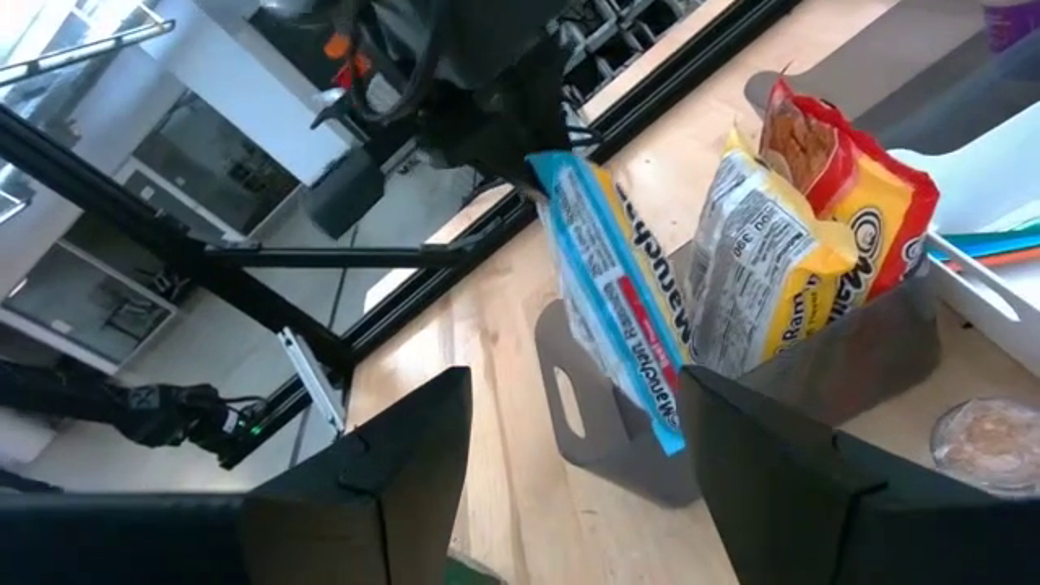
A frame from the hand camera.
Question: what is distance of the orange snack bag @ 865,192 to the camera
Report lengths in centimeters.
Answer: 21.7 cm

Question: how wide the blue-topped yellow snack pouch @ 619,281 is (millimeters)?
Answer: 51 mm

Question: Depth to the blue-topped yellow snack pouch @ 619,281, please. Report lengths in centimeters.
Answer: 22.6 cm

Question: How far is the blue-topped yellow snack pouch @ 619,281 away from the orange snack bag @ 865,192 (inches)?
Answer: 4.3 in

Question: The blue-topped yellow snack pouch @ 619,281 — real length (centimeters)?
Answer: 14.0 cm

